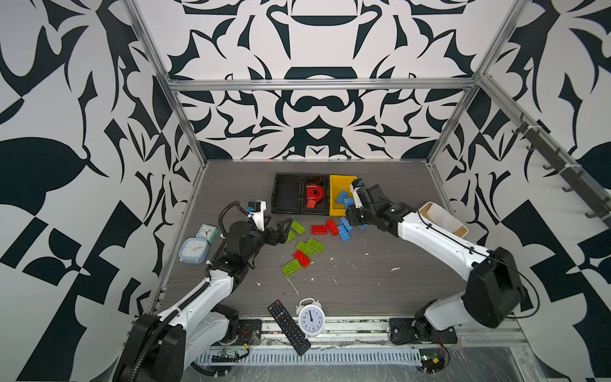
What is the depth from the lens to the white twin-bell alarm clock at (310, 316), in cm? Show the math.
Edges: (297, 320), (324, 313)
Real size ≈ 8.8 cm
Size in the image = √((324 − 297)² + (320 − 313)²) = 28 px
Focal length ≈ 240 px
Distance from the camera = focal length × real size / size in the image = 240 × 8.8 / 28 = 75.4 cm
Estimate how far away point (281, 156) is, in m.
1.263
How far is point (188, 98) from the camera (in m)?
1.017
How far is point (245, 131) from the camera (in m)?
1.145
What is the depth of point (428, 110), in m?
1.075
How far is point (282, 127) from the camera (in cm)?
114.5
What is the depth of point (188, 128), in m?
1.105
